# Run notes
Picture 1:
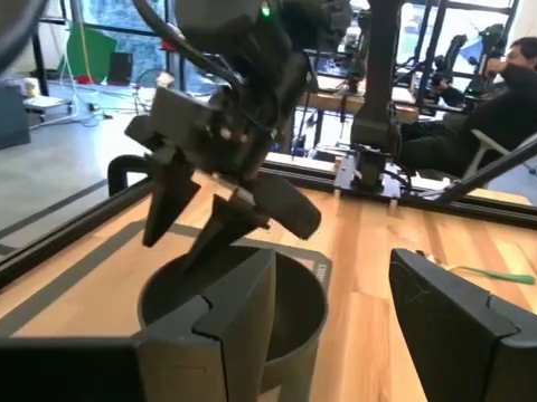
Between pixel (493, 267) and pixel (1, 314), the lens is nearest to pixel (1, 314).
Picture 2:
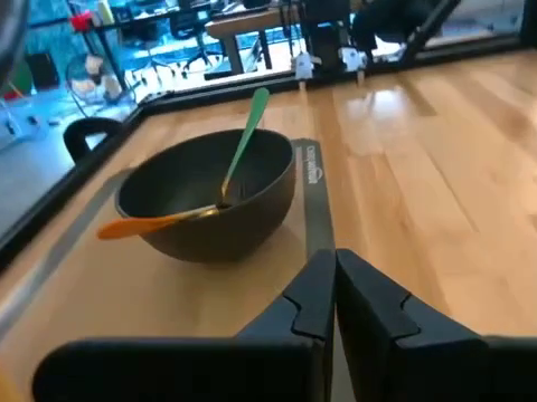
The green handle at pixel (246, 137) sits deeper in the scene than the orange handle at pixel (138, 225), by 141 mm.
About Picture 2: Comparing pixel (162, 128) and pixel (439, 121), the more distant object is pixel (162, 128).
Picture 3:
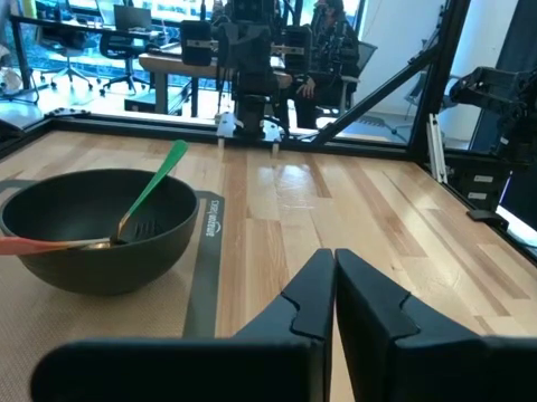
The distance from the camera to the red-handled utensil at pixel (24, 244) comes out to 214 mm.
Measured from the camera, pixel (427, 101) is 702 mm away.
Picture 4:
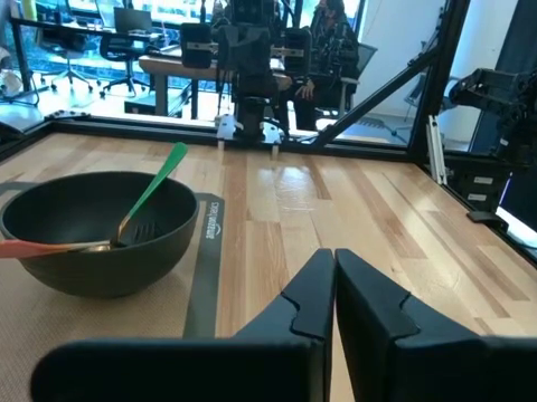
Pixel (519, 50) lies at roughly 2365 mm from the camera.
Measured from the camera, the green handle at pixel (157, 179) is 375 mm away.
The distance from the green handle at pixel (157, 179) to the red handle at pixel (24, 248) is 170 mm.
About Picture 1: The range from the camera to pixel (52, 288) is 407 mm.
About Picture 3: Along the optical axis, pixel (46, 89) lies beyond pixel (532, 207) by 1534 mm.
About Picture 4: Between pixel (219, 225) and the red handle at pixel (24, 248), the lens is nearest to the red handle at pixel (24, 248).
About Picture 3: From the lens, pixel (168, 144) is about 703 mm away.
